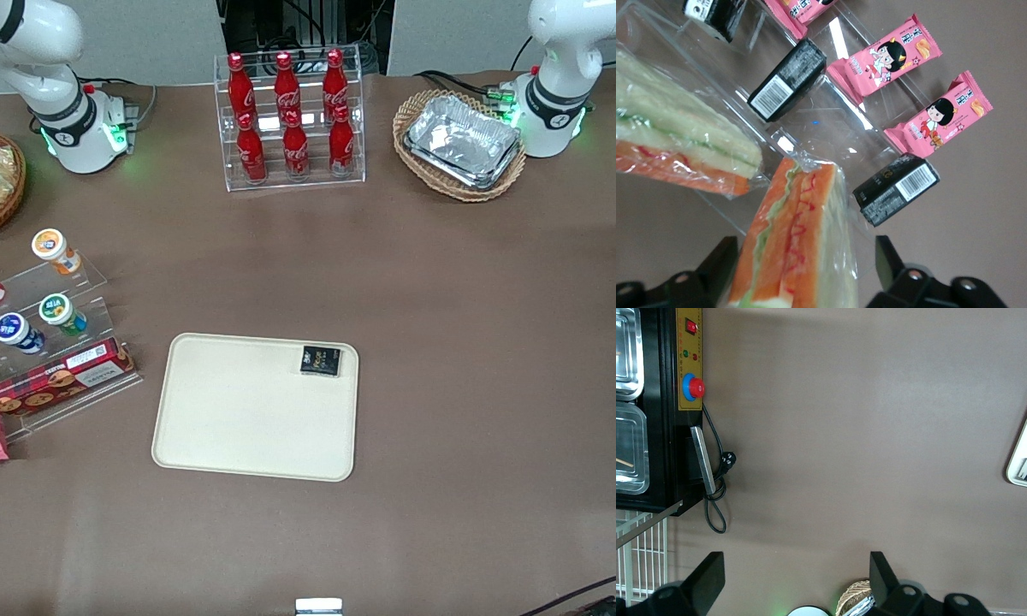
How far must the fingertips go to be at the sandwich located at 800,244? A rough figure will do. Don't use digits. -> three centimetres
